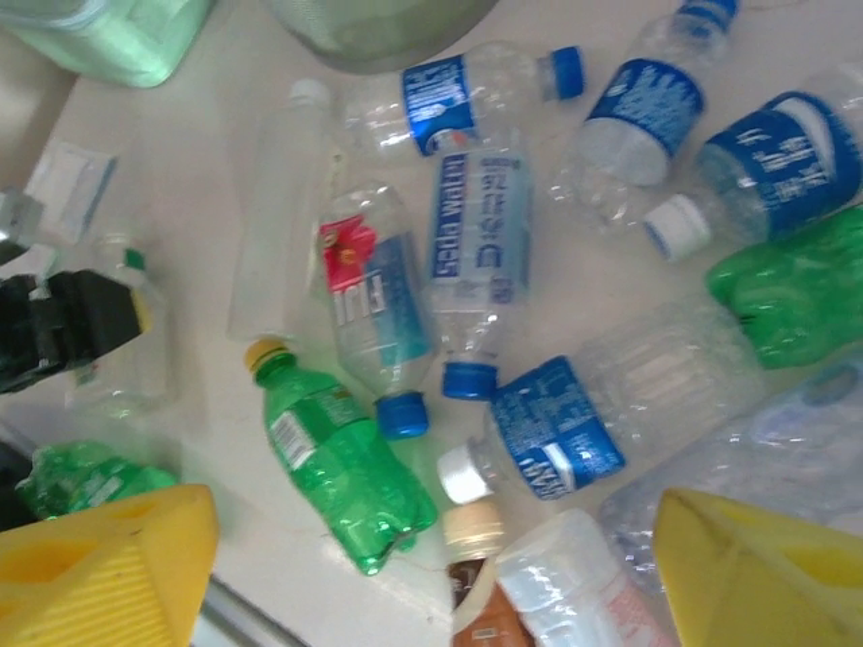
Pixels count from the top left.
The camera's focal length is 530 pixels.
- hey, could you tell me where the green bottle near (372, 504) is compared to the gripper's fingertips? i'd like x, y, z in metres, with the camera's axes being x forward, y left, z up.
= (0.188, 0.031, -0.063)
